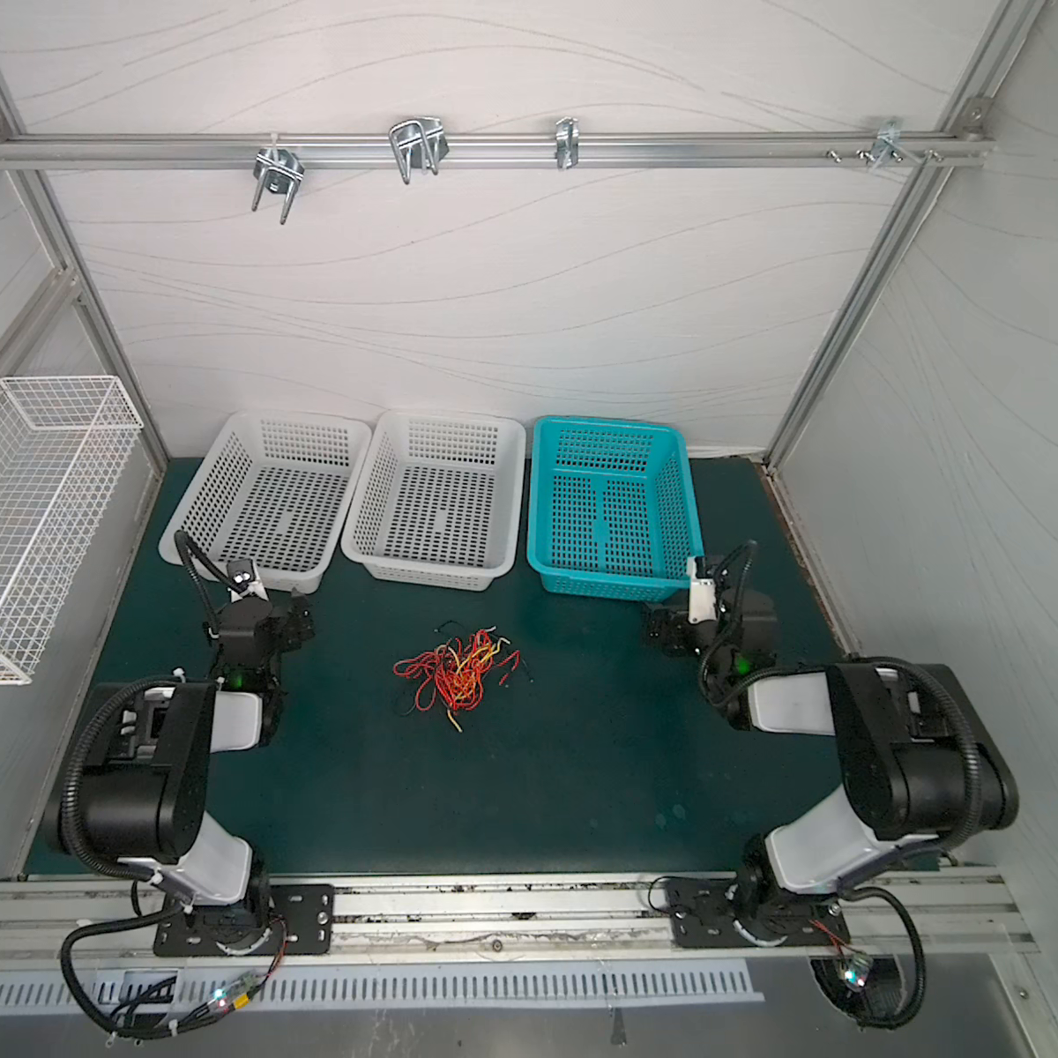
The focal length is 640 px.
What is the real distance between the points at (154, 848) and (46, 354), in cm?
75.7
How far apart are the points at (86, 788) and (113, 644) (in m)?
0.620
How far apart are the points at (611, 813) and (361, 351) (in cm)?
79.8
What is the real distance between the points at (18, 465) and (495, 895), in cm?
78.0
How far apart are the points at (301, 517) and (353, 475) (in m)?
0.144
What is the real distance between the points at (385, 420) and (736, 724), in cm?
74.7
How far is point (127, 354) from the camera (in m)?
1.085
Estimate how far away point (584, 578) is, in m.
0.999
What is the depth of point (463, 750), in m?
0.890
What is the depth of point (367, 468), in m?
1.096
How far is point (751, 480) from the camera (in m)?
1.247
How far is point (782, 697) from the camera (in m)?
0.659
